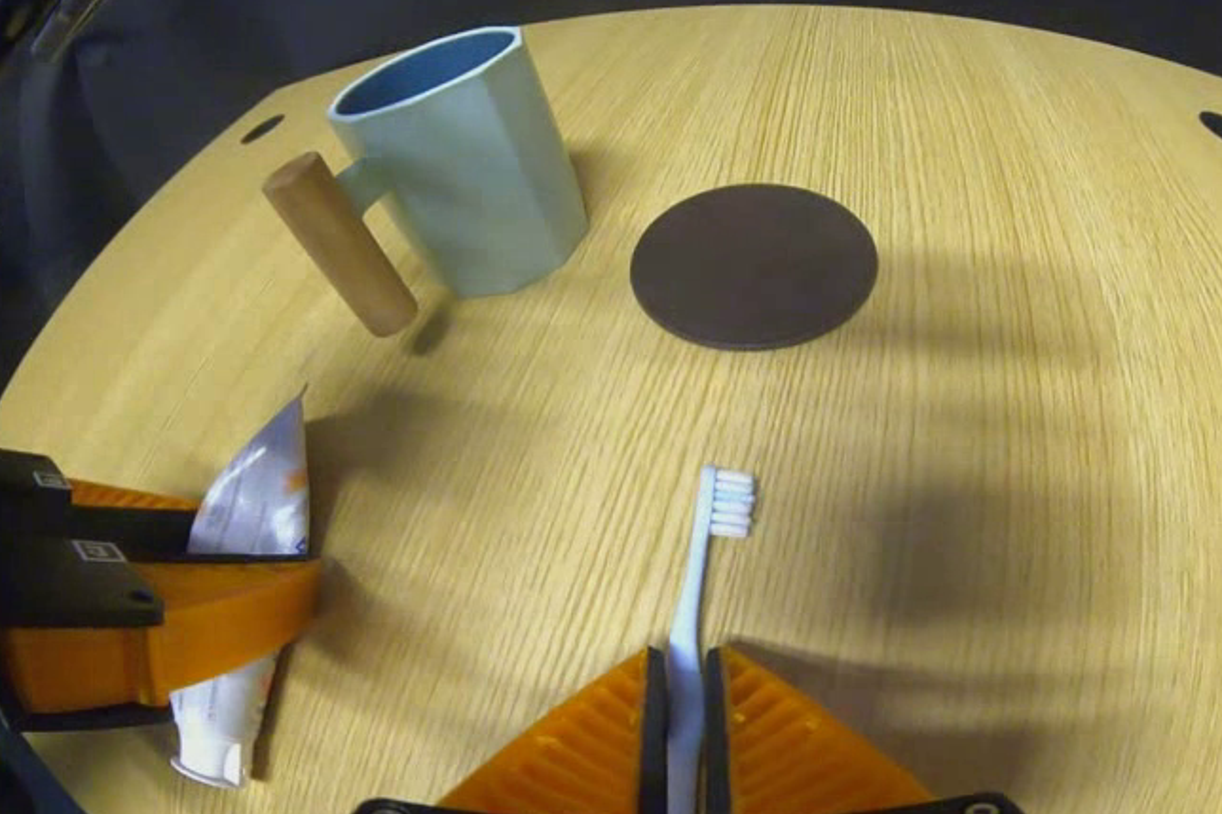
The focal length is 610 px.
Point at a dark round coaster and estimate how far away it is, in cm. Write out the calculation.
Position in the image: (758, 264)
Opposite edges: (630, 267), (875, 267)
Size in pixels = 875 - 630 = 245 px
Real size ~ 9.3 cm
Depth = focal length * real size / size in pixels = 610 * 9.3 / 245 = 23.2 cm
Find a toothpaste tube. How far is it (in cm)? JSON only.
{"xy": [253, 515], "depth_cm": 17.4}
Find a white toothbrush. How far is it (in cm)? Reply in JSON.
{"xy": [723, 496], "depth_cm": 17.1}
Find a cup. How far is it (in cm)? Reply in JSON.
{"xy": [446, 126], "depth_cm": 17.1}
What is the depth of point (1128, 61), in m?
0.29
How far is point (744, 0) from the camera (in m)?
0.40
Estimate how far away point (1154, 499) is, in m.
0.15
